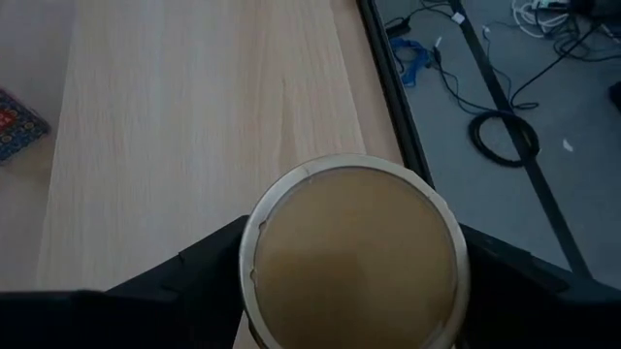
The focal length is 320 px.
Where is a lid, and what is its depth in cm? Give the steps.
Pixel: (247, 292)
Edge pixels: (240, 251), (467, 251)
Span in the image = 467 - 240 = 227 px
Real span: about 5.9 cm
Distance from the camera = focal length * real span / span in the image = 320 * 5.9 / 227 = 8.3 cm
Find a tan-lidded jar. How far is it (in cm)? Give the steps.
Pixel: (351, 254)
Edge pixels: (239, 251), (467, 251)
Span in the image = 467 - 239 = 228 px
Real span: about 5.9 cm
Distance from the camera = focal length * real span / span in the image = 320 * 5.9 / 228 = 8.3 cm
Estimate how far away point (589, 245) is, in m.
1.262
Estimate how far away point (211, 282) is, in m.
0.071
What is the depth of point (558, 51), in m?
1.651
